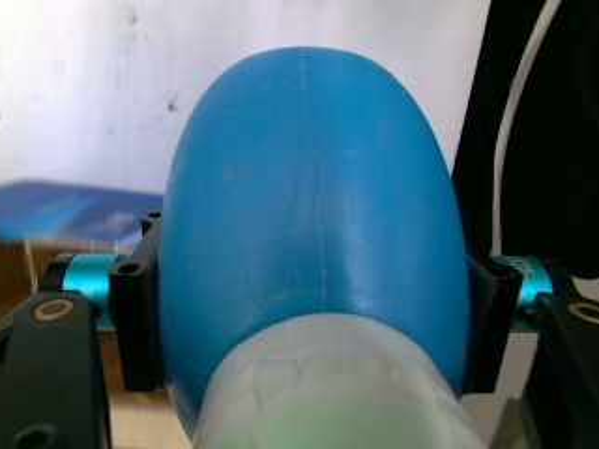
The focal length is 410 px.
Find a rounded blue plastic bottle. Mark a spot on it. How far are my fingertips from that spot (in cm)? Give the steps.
Where the fingertips would meet: at (295, 251), depth ≈ 11.4 cm
Rounded blue plastic bottle: at (311, 229), depth ≈ 7.3 cm
Forward = object depth - fingertip depth = 7.3 - 11.4 = -4.1 cm
Right of the fingertips ≈ 0.0 cm
Down from the fingertips ≈ -0.7 cm
Total distance = √(forward² + right² + down²) = √((-4.1)² + 0.0² + (-0.7)²) = 4.2 cm
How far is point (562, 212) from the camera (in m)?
0.421
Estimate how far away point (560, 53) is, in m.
0.395
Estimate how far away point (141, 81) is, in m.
0.346
